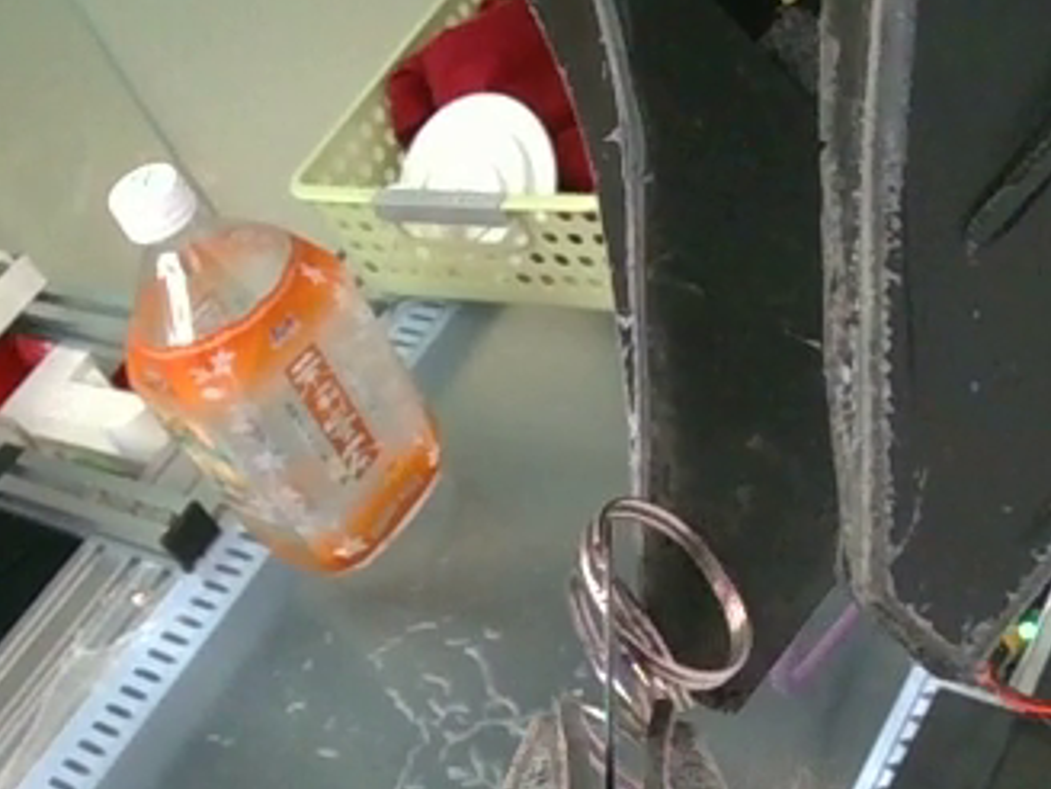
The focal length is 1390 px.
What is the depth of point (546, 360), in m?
0.72
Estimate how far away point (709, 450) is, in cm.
15.6
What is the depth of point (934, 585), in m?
0.11
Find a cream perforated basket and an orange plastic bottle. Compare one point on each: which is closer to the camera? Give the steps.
Cream perforated basket: pixel (546, 264), depth ≈ 71.1 cm
Orange plastic bottle: pixel (264, 367), depth ≈ 57.3 cm
Compare the depths: 57.3 < 71.1
Closer to the camera: orange plastic bottle
